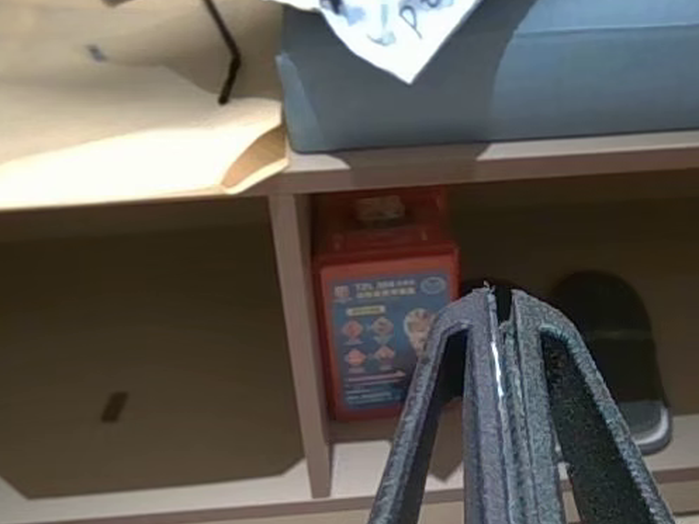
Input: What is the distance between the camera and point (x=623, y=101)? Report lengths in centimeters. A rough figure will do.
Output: Roughly 67 centimeters.
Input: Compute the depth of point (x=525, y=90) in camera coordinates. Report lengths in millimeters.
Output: About 664 millimeters.
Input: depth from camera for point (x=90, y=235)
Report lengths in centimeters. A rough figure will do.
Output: 125 centimeters or so.
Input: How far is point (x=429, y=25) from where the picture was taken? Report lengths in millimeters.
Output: The depth is 576 millimeters.
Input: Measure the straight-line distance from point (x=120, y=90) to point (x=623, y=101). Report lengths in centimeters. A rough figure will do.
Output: ~40 centimeters
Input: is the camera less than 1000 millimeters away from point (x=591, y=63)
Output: Yes.
